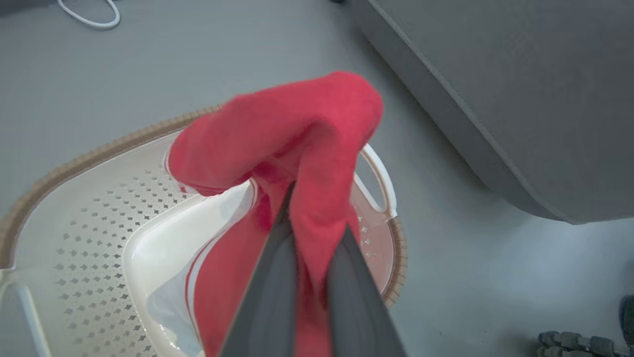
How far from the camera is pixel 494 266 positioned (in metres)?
0.404

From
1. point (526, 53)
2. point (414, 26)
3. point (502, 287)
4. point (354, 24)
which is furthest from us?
point (354, 24)

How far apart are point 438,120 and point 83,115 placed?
1.858ft

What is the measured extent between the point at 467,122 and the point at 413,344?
13.09 inches

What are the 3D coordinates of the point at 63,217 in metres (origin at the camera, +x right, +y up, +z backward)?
(-0.227, -0.042, -0.205)

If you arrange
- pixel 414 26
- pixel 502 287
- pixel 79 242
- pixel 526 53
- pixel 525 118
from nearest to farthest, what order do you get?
1. pixel 79 242
2. pixel 526 53
3. pixel 525 118
4. pixel 414 26
5. pixel 502 287

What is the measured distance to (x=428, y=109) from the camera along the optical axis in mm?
426

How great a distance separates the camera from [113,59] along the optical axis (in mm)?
390

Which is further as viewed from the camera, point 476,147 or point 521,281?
point 521,281

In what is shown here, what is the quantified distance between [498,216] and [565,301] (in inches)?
7.53

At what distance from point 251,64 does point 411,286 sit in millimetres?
468

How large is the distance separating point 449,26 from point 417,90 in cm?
12.0

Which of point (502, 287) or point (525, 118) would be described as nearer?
point (525, 118)

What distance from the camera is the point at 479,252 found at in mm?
408

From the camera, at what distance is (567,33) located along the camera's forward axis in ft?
0.734

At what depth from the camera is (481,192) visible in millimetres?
449

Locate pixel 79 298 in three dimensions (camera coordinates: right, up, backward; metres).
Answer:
(-0.217, -0.117, -0.207)

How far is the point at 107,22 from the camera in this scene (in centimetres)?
41.0

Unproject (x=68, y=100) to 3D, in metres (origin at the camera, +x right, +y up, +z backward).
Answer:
(-0.383, 0.108, -0.351)

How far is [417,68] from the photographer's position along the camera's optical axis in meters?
0.393

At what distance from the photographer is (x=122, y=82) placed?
0.381m

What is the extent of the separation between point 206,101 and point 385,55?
1.106 feet
